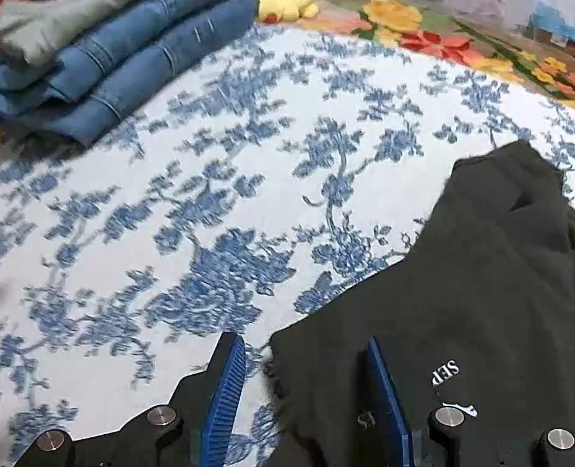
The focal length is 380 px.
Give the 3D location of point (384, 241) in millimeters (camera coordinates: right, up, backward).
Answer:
(42, -3, -166)

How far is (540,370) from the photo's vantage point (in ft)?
0.347

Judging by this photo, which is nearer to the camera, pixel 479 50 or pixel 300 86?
pixel 300 86

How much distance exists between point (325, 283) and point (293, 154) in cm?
8.4

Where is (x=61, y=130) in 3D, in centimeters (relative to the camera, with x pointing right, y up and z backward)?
(-15.0, 7.0, -21.7)

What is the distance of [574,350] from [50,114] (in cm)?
31.5

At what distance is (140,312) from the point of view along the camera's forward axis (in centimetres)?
15.5

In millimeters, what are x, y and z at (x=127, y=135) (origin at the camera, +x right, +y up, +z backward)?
(-110, 67, -241)

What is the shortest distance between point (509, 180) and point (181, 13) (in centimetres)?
25.1

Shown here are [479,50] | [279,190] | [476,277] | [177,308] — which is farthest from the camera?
[479,50]

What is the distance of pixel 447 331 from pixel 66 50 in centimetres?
25.6

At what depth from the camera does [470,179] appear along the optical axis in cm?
17.6

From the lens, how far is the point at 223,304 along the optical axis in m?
0.154

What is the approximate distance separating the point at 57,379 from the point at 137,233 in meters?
0.082

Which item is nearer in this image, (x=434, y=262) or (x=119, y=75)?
(x=434, y=262)

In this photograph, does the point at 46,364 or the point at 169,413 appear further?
the point at 46,364

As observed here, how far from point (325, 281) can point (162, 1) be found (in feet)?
0.750

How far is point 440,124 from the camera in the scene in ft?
0.718

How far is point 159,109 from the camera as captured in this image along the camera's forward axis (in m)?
0.257

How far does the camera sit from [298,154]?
8.21 inches

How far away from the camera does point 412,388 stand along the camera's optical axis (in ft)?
0.277

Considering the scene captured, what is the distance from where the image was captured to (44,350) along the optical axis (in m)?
0.145

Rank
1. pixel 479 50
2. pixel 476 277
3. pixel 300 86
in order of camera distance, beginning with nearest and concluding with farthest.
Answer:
pixel 476 277 → pixel 300 86 → pixel 479 50
